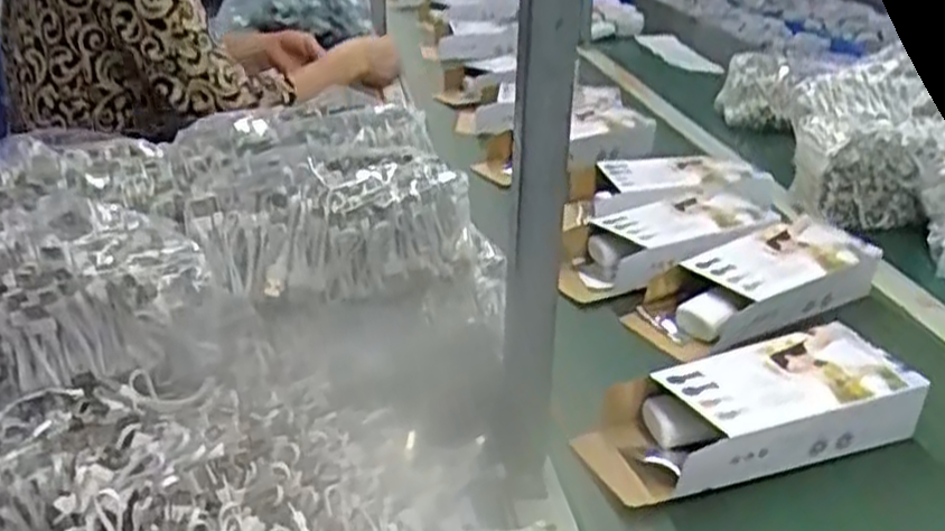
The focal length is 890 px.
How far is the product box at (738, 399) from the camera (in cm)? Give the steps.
Edge pixels: (586, 466), (924, 376)
True size ≈ 26.4 cm
Apparent size = √((924 - 586)² + (466 - 376)²) = 350 px
Depth = focal length · true size / apparent size = 890 · 26.4 / 350 = 67.1 cm
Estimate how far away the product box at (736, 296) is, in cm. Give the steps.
Edge pixels: (633, 333), (870, 243)
True size ≈ 24.9 cm
Apparent size = √((870 - 633)² + (333 - 243)²) = 254 px
Depth = focal length · true size / apparent size = 890 · 24.9 / 254 = 87.2 cm
